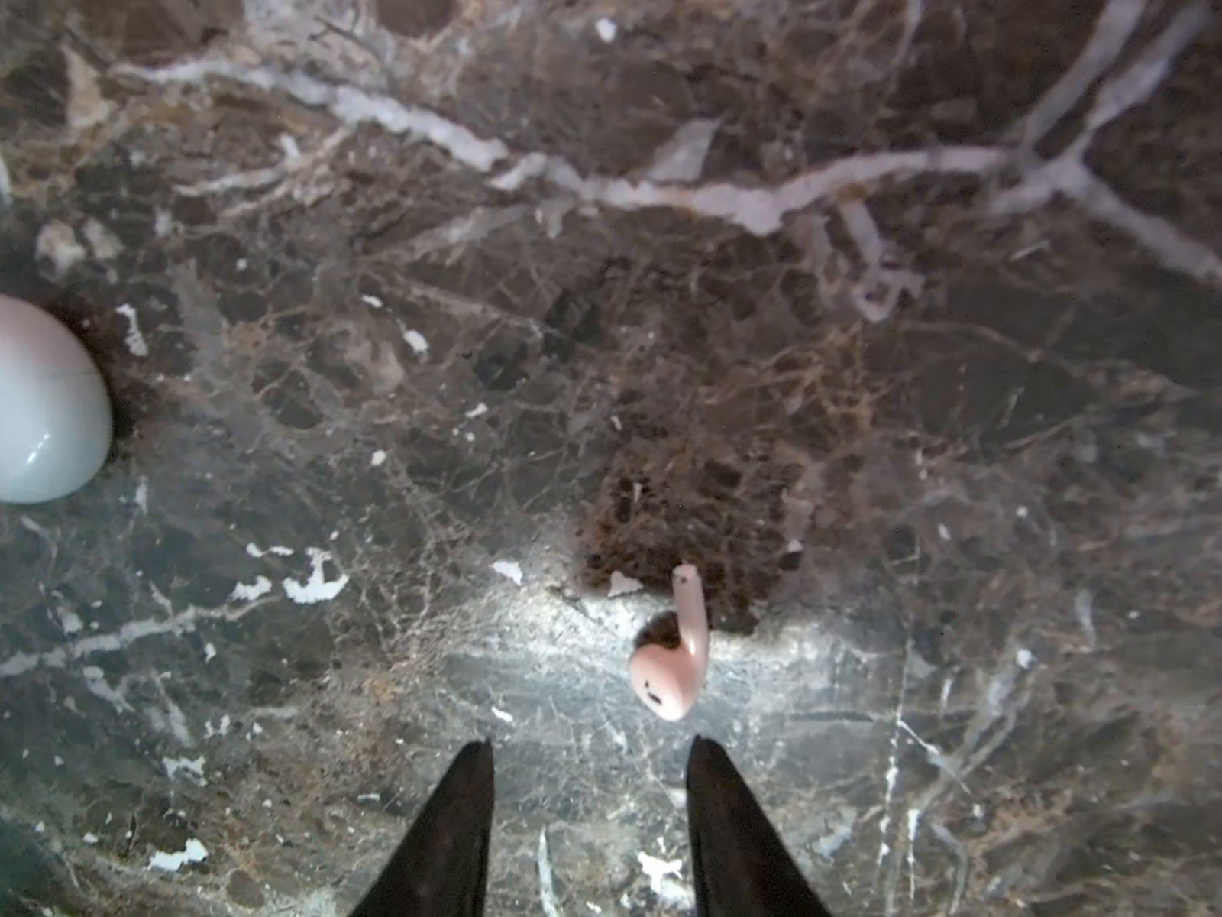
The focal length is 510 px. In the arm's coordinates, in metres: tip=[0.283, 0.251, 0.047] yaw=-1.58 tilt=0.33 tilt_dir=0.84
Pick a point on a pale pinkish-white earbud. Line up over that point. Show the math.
Pale pinkish-white earbud: pixel (665, 670)
Where the gripper would land: (615, 660)
Error right in the picture ≈ 0.013 m
Error up in the picture ≈ 0.004 m
Picture right, in the arm's axes = (cos(yaw), sin(yaw)) = (cos(-1.58), sin(-1.58)) = (-0.009, -1.000)
Picture up, in the arm's axes = (-sin(yaw), cos(yaw)) = (1.000, -0.009)
Move = error right * picture right + error up * picture up = 0.013 * (-0.009, -1.000) + 0.004 * (1.000, -0.009) = (0.004, -0.013) m
Goal = tip + move = (0.283, 0.251) + (0.004, -0.013) = (0.287, 0.238) m
Distance to move = sqrt(0.004^2 + (-0.013)^2) = 0.014 m
Lined up already (within 0.02 m)? 0.014 < 0.02, so yes
